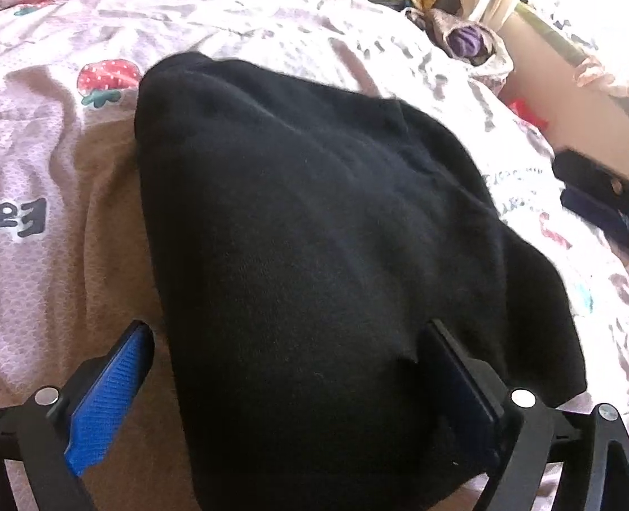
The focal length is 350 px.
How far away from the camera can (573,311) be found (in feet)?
0.842

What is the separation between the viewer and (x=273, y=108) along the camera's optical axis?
17.7 cm

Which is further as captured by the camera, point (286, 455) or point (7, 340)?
point (7, 340)

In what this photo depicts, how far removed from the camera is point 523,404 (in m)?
0.069

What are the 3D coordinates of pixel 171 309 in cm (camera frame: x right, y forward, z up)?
(-4.6, 10.6, -1.8)

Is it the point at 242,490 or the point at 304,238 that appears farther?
the point at 304,238

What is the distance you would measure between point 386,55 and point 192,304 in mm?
457

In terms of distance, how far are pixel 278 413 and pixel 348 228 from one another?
0.247 feet

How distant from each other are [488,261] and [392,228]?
56mm

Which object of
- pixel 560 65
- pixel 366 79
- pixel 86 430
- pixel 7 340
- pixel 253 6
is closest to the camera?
pixel 86 430

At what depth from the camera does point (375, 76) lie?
356 mm

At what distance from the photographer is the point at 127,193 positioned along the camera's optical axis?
162 millimetres

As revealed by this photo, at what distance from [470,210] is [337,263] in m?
0.096

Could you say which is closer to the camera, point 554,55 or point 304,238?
point 304,238

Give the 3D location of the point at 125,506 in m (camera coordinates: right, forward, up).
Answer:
(-0.068, 0.092, -0.098)

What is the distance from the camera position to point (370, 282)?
0.125 meters

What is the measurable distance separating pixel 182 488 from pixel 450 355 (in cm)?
10.8

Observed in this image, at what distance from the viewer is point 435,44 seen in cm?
119.7

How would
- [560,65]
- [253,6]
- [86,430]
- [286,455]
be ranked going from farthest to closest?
[560,65] → [253,6] → [286,455] → [86,430]

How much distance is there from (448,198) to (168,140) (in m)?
0.144

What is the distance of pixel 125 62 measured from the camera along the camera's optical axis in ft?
0.759

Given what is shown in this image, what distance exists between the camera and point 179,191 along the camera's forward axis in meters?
0.123

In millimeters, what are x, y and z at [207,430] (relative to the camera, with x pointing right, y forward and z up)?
(-30, 88, -51)
